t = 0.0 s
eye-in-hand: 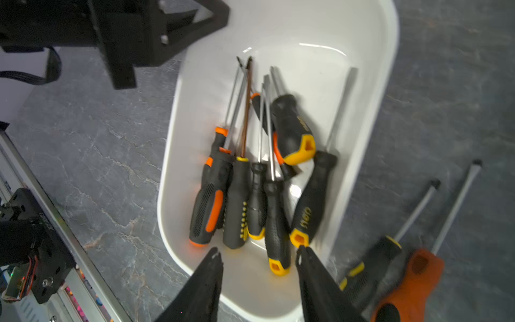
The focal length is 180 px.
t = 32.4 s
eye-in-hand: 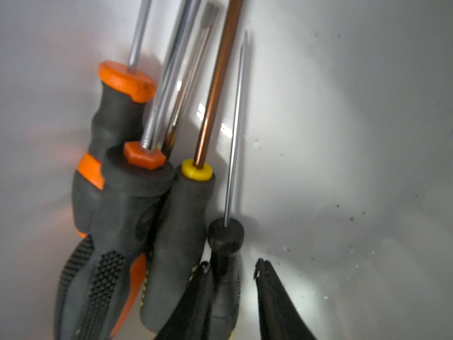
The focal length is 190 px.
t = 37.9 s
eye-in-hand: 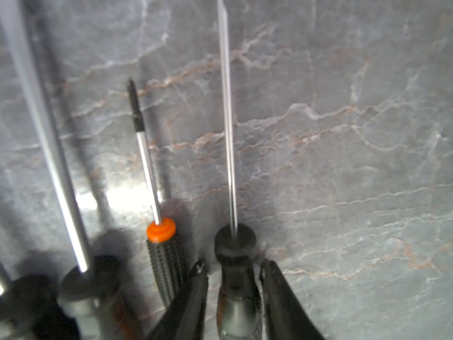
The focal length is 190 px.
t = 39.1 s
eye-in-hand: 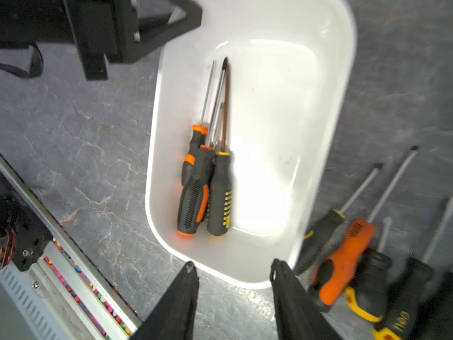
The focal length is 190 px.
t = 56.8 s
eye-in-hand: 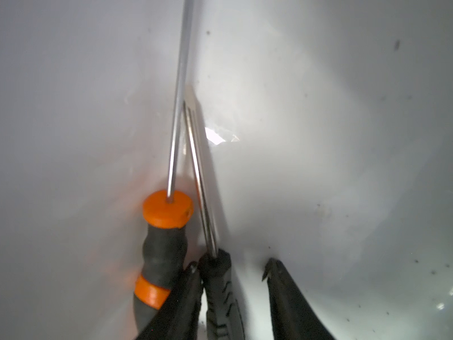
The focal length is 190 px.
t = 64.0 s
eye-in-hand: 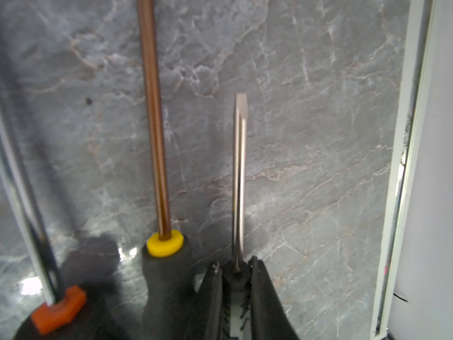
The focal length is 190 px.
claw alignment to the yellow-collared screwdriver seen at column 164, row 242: 2.8 centimeters left / 2.9 centimeters up
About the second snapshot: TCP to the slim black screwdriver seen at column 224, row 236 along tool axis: 0.6 centimeters
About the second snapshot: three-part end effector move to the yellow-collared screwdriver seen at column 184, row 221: 2.2 centimeters left / 3.1 centimeters up / 0.2 centimeters forward
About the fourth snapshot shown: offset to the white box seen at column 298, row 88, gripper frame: 6.8 centimeters right / 6.6 centimeters up / 15.5 centimeters forward
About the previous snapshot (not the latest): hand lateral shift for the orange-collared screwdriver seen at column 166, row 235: 3.1 centimeters left
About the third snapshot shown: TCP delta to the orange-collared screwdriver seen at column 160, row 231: 2.9 centimeters left / 3.3 centimeters up / 0.6 centimeters back
